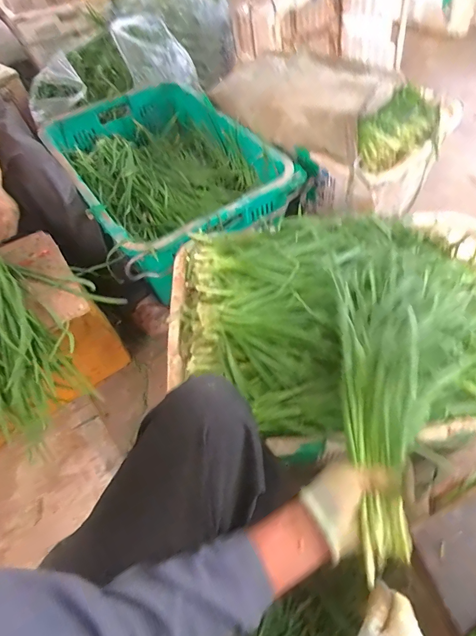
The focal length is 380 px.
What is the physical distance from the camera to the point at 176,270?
80.1 centimetres

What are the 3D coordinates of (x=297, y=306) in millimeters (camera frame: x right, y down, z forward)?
(108, -22, 664)

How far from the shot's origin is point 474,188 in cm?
135.8

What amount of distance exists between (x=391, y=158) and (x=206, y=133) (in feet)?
1.94

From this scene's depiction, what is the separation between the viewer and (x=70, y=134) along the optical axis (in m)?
1.20

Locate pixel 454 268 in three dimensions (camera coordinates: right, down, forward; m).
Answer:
(0.449, -0.103, 0.740)

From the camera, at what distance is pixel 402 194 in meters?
1.06

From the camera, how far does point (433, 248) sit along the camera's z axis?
2.570 feet

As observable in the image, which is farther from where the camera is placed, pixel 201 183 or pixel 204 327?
pixel 201 183

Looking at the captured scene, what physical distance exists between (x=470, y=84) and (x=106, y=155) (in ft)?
6.20

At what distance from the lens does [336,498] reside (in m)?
0.43

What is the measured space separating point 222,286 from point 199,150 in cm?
71.6

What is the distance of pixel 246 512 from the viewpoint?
437mm

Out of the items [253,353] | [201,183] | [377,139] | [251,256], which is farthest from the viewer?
[201,183]

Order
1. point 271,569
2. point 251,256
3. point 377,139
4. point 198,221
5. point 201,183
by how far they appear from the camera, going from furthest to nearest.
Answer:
point 201,183 → point 377,139 → point 198,221 → point 251,256 → point 271,569

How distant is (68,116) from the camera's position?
1.17 meters

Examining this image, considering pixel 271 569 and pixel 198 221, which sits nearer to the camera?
pixel 271 569

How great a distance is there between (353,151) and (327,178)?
9.5cm

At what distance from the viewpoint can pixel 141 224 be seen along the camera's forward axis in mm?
1059

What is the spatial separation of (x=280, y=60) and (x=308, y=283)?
959 millimetres

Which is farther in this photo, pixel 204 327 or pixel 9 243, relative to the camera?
pixel 9 243

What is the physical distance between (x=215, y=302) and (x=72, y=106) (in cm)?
95.6

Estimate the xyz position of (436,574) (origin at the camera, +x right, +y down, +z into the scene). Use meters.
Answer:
(0.296, 0.377, 0.557)
